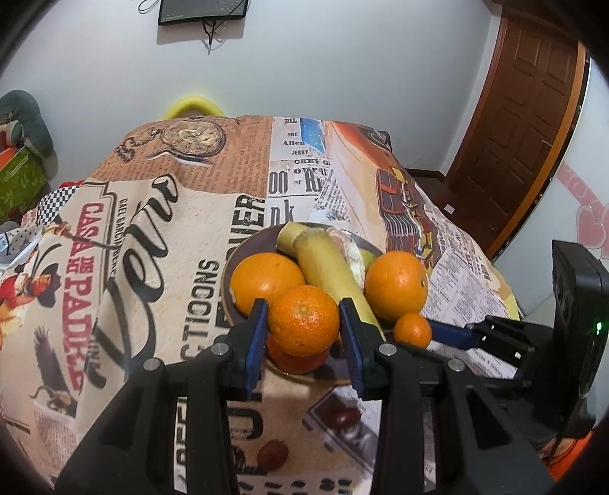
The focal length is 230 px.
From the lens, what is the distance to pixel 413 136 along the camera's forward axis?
1.54 metres

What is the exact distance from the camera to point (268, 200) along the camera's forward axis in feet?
1.10

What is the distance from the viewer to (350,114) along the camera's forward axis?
1.26 m

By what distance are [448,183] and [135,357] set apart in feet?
7.94

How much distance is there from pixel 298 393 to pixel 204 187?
0.30 metres

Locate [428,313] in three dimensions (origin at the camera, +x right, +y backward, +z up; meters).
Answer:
(0.143, -0.237, -0.079)

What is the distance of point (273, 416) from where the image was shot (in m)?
0.14

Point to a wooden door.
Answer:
(533,126)

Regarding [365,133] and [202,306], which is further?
[365,133]

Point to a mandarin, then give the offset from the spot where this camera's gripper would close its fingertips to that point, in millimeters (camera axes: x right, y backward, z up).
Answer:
(303,324), offset (0, 29, -1)

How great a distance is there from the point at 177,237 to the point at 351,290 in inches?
8.19

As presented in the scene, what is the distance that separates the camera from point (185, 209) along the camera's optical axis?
28.2cm

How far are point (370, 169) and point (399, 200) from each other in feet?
0.26

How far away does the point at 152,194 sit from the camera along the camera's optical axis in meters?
0.25

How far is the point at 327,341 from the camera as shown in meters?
0.11

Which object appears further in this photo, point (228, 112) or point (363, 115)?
point (363, 115)

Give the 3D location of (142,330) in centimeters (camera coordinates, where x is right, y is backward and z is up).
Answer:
(-14.8, -16.5, -7.8)

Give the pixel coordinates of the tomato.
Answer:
(295, 360)

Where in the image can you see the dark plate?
(232,263)

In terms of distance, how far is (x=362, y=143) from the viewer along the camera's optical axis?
46.7 cm

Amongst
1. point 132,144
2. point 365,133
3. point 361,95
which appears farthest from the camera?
point 361,95
